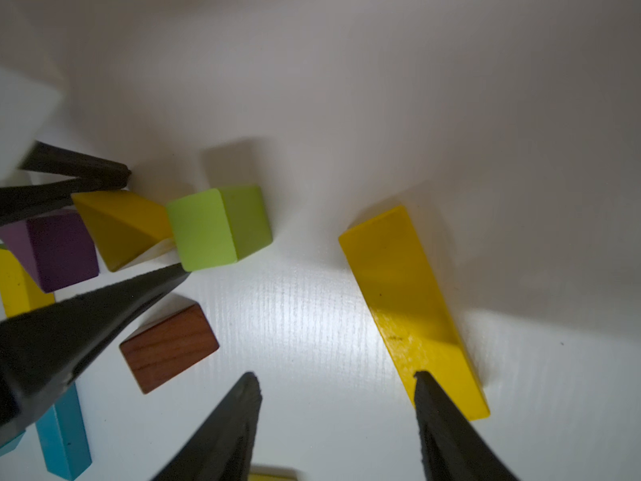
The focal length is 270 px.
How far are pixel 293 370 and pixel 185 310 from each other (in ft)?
0.234

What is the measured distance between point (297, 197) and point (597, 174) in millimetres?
120

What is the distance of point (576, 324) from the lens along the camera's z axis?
0.357 ft

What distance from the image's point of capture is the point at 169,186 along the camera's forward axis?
152 millimetres

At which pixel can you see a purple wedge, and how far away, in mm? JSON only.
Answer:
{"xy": [57, 249], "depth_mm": 163}

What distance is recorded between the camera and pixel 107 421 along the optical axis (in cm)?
21.5

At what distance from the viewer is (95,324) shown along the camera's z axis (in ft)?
0.359

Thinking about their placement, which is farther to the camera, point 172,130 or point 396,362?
point 172,130

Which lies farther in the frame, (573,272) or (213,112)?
(213,112)

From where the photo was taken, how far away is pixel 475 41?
0.320 feet

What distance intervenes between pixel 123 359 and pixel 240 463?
15.9cm

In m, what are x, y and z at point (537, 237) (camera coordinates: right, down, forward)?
(0.089, -0.001, 0.106)

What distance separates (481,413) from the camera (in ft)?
0.360

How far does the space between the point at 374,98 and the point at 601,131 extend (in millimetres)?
84

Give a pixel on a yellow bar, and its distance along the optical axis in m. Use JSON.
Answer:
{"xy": [403, 291], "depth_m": 0.109}

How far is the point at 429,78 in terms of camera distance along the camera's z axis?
0.105 m

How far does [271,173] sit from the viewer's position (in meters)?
0.132

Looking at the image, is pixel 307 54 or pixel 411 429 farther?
pixel 411 429

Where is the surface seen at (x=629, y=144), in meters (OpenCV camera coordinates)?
(0.111, -0.032, 0.091)
